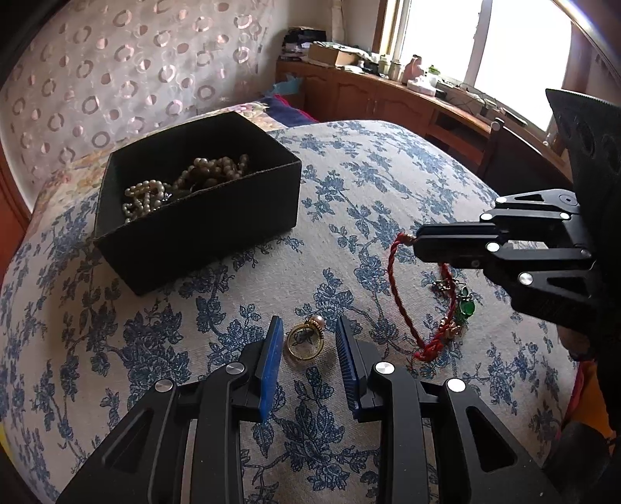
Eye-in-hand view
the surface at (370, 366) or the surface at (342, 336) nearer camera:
The surface at (370, 366)
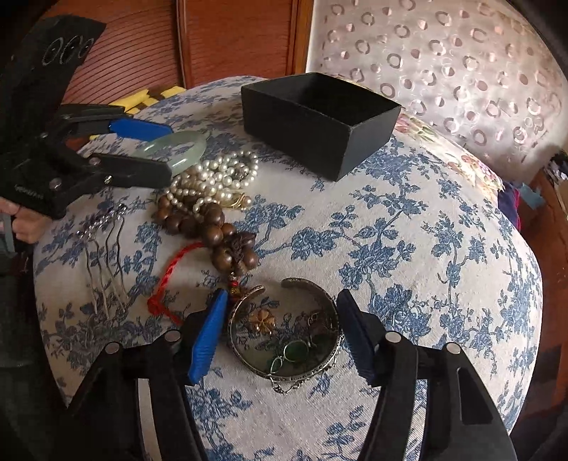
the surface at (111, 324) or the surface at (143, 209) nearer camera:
The surface at (111, 324)
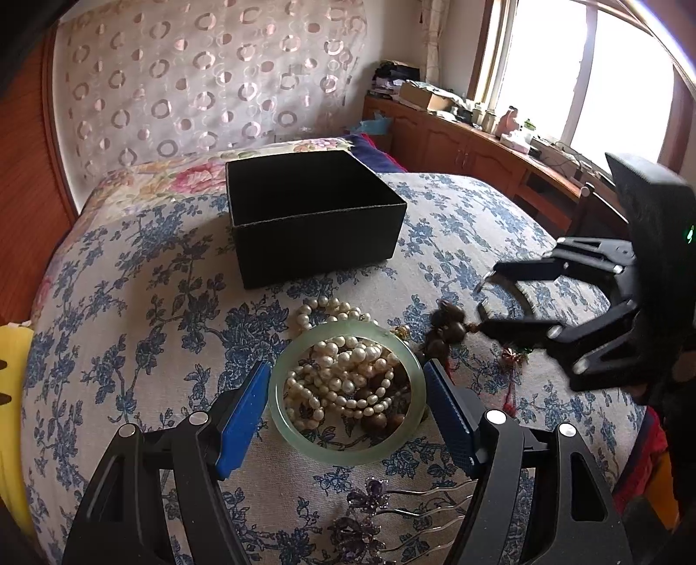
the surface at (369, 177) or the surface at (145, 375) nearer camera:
The surface at (145, 375)
